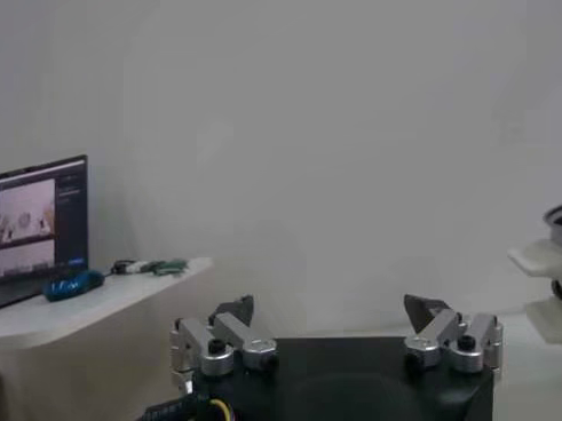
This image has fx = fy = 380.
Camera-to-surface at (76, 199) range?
Close to 727 millimeters.
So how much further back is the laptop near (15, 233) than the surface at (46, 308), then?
273 millimeters behind.
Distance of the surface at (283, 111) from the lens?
I'd say 715 millimeters.
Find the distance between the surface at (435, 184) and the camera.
It's about 657 millimeters away.
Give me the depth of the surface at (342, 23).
Close to 672 millimeters.
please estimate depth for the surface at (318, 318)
Looks like 743 millimeters.
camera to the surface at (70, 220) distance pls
Maybe 721 millimeters.
